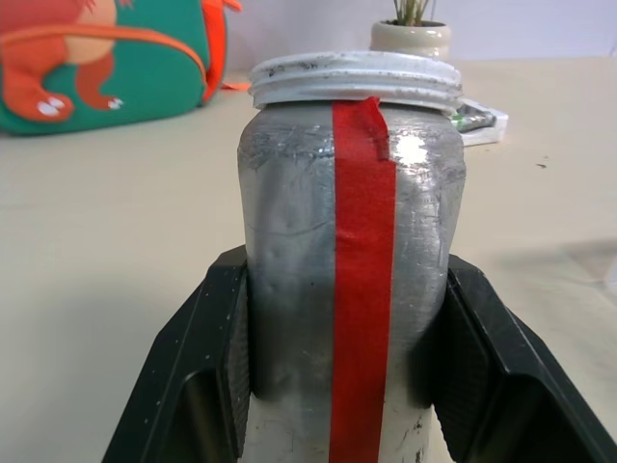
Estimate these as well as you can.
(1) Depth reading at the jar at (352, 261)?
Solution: Approximately 6.3cm
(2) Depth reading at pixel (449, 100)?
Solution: Approximately 6.9cm
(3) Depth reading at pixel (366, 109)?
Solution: Approximately 6.5cm
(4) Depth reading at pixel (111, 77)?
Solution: Approximately 34.5cm
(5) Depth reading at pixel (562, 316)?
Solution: Approximately 15.6cm
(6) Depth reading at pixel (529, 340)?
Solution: Approximately 6.0cm
